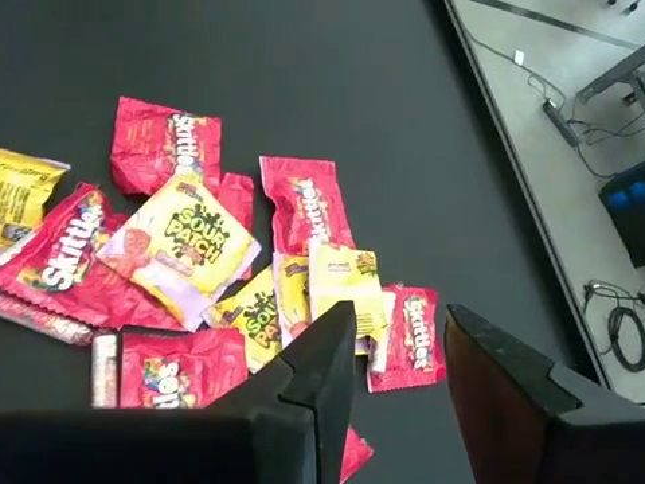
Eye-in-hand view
> Looking from the bottom of the picture upward, is the red packet @ (186, 369) seen later than the yellow packet @ (182, 249)?
no
> Which side of the red packet @ (186, 369) do I put my fingers on to slide it closer to the gripper, left or right, in the camera view?
left
> Which way should the red packet @ (186, 369) be pushed to move it toward the middle of the photo, right or left?
right
> Which side of the image centre has room free of the yellow packet @ (182, 249), right or left?
right
